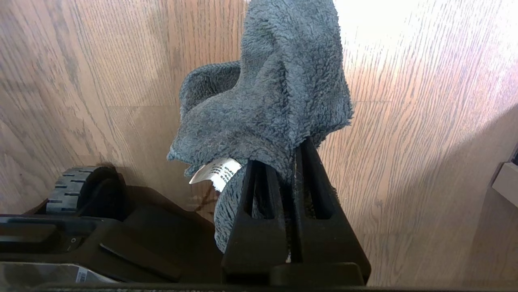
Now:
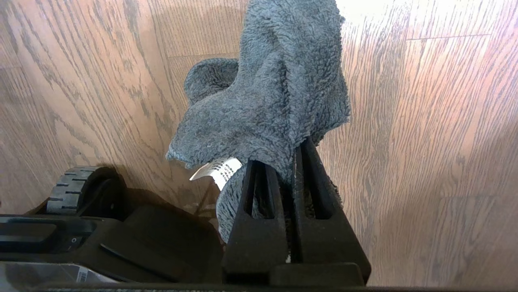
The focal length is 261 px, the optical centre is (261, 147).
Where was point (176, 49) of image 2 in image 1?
[114, 100]
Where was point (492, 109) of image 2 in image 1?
[401, 162]
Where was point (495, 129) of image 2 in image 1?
[405, 179]
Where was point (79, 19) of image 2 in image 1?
[24, 70]
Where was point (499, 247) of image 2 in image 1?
[420, 278]
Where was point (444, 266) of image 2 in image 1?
out of view
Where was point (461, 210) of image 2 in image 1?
[384, 245]
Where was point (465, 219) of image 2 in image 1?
[388, 253]
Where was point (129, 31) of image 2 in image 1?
[70, 83]
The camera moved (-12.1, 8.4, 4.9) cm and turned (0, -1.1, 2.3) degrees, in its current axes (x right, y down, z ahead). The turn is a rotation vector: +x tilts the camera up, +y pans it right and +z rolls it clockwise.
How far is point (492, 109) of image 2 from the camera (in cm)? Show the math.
Match in image 1: (401, 162)
Lens distortion: small
Without the rotation = (401, 162) rotated by (0, 1.1, -2.3) degrees = (408, 156)
Parallax in x = 408 − 492 = -84 px
Pixels from centre = 408 − 261 = 147 px
Depth = (focal length × move right − pixels from centre × move ahead) ÷ parallax = (261 × (-12.1) − 147 × 4.9) ÷ (-84) = (-3158.1 − 720.3) ÷ (-84) = -3878.4 ÷ (-84) = 46.2 cm
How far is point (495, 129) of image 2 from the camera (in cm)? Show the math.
Match in image 1: (405, 179)
Lens distortion: small
Without the rotation = (405, 179) rotated by (0, 1.1, -2.3) degrees = (413, 173)
Parallax in x = 413 − 495 = -82 px
Pixels from centre = 413 − 261 = 152 px
Depth = (focal length × move right − pixels from centre × move ahead) ÷ parallax = (261 × (-12.1) − 152 × 4.9) ÷ (-82) = (-3158.1 − 744.8) ÷ (-82) = -3902.9 ÷ (-82) = 47.6 cm
